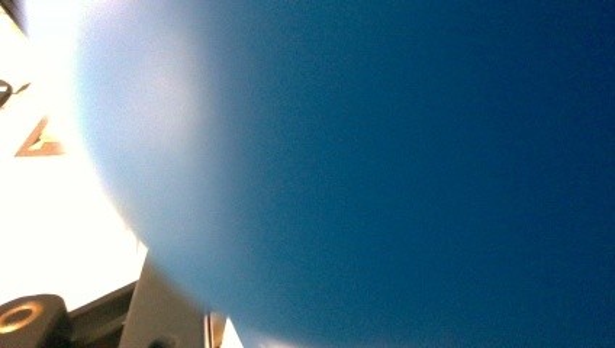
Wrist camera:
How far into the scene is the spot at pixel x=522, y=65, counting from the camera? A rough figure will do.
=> 4cm
